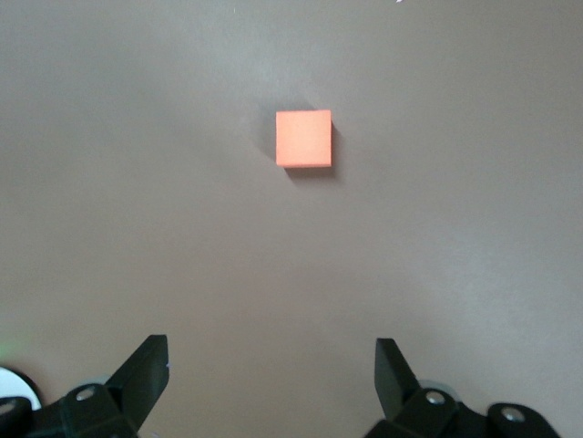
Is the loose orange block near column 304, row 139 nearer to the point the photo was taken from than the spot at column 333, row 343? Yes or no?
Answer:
Yes
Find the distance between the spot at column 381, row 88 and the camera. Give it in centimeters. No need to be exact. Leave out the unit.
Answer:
44
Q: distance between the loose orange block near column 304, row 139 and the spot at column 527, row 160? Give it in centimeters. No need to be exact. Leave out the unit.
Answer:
28
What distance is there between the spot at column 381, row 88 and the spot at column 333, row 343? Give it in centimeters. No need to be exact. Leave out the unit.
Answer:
34
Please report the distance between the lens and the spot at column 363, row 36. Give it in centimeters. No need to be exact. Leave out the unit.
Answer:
44
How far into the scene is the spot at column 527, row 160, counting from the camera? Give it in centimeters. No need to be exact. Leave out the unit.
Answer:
43
